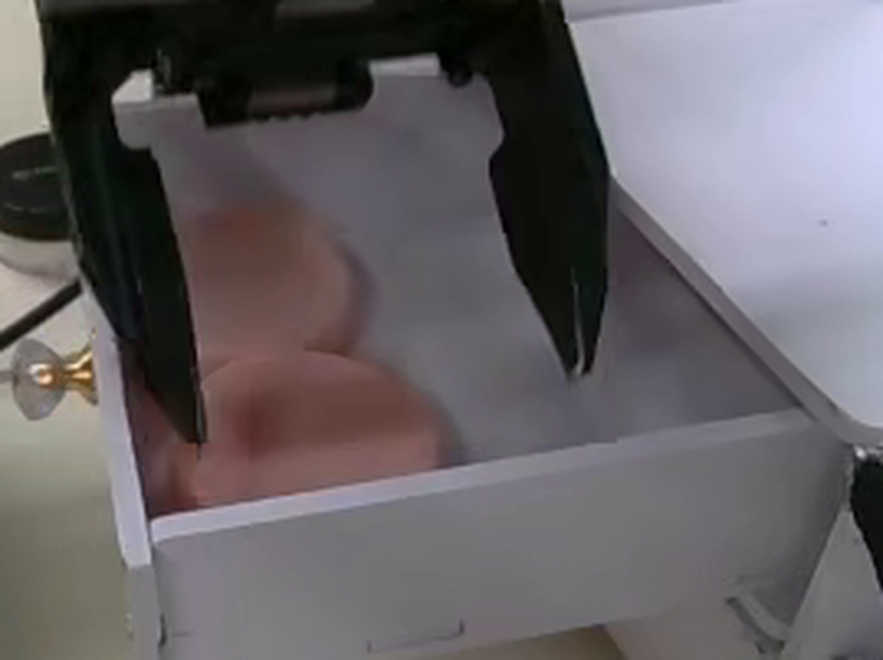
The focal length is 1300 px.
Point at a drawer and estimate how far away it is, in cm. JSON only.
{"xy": [664, 481], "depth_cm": 22.5}
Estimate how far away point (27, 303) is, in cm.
43.0
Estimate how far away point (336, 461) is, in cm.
24.9
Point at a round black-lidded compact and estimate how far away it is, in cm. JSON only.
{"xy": [21, 178], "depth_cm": 44.0}
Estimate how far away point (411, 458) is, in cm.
25.2
